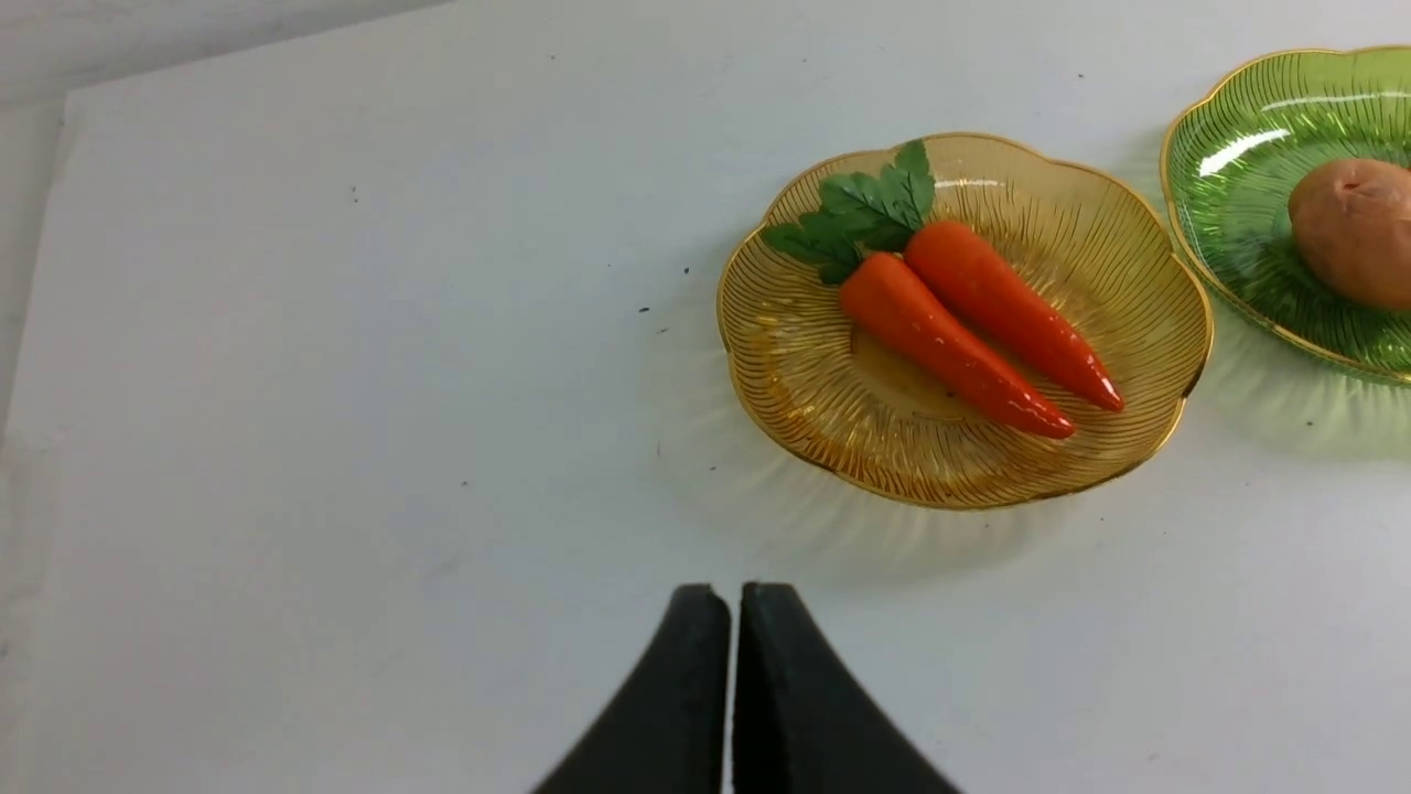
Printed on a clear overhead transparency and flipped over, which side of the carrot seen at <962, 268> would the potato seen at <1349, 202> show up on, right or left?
Left.
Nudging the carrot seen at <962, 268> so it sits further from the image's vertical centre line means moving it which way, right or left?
Right.
